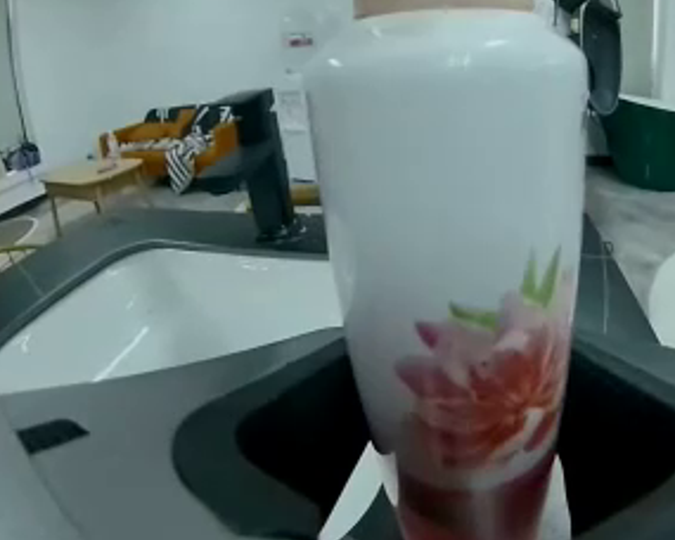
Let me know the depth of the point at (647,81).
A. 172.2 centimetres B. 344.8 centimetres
A. 172.2 centimetres
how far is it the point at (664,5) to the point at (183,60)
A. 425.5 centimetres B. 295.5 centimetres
A. 425.5 centimetres
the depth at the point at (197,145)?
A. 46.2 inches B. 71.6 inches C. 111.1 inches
C. 111.1 inches
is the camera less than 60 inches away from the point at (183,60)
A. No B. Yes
A. No
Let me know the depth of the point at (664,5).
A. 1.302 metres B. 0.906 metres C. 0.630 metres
A. 1.302 metres
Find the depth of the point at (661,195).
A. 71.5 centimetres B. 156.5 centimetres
B. 156.5 centimetres
